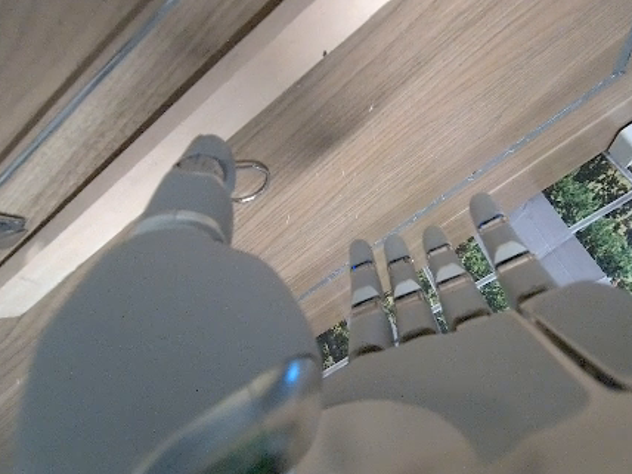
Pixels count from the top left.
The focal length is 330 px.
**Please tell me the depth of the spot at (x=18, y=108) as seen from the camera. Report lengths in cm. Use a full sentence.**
Looking through the camera, the spot at (x=18, y=108) is about 16.9cm away.

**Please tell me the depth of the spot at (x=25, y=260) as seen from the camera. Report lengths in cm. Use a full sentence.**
Looking through the camera, the spot at (x=25, y=260) is about 22.9cm away.

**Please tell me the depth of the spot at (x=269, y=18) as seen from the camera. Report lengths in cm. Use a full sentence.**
Looking through the camera, the spot at (x=269, y=18) is about 16.4cm away.

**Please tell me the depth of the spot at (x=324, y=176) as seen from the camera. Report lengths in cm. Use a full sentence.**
Looking through the camera, the spot at (x=324, y=176) is about 29.3cm away.

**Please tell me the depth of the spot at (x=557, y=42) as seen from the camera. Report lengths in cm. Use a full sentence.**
Looking through the camera, the spot at (x=557, y=42) is about 26.2cm away.

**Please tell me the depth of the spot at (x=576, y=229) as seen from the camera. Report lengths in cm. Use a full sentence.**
Looking through the camera, the spot at (x=576, y=229) is about 54.9cm away.

